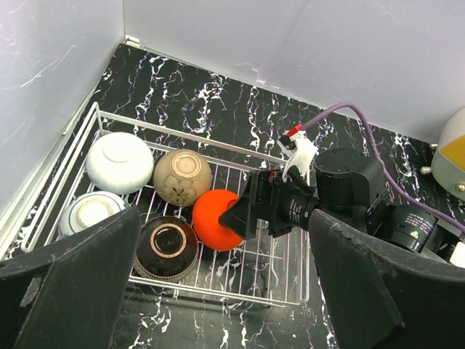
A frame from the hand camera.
Prompt: If the end effector travels 100 mm straight along where it's pointed, does it stop short of the white bowl @ [120, 159]?
Response: yes

Prompt: Distance of the dish rack @ [265, 270] from the gripper fingertips?
Response: It measures 450 mm.

Prompt: Tell me the sideways offset of the white bowl @ [120, 159] relative to the end effector.
Response: Estimate: 176 mm to the left.

